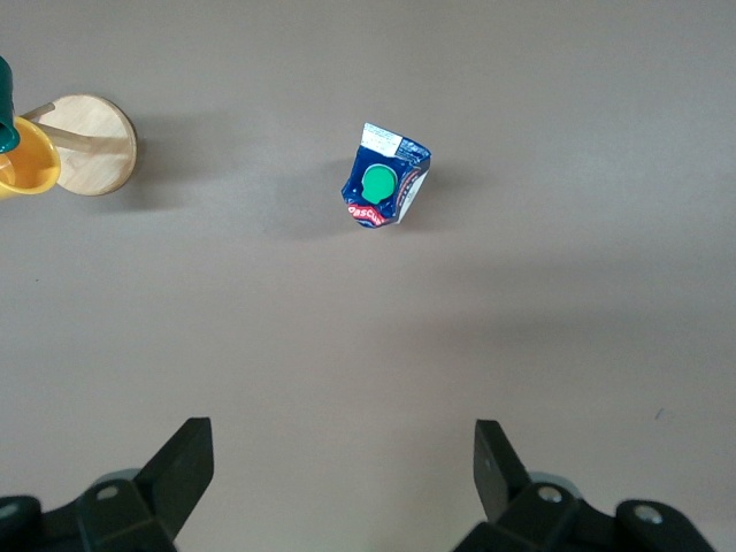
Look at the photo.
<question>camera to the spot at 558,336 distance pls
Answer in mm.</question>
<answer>About 633 millimetres.</answer>
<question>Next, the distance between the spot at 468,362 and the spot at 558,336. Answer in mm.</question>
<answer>About 133 millimetres.</answer>
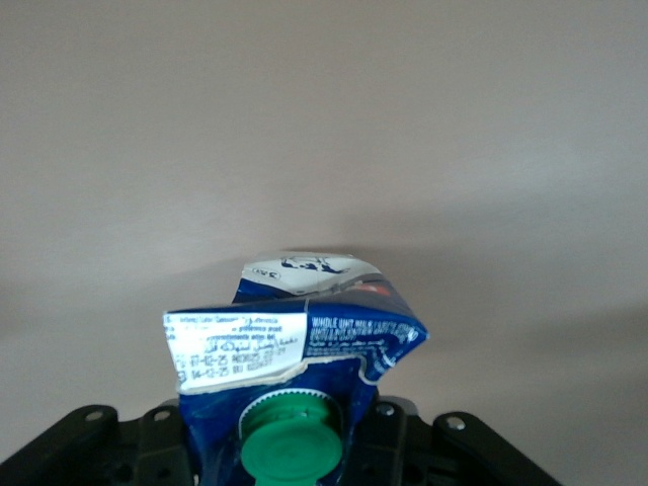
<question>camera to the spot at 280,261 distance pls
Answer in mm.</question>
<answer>About 211 millimetres.</answer>
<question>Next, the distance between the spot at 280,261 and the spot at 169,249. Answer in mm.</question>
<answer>About 171 millimetres.</answer>
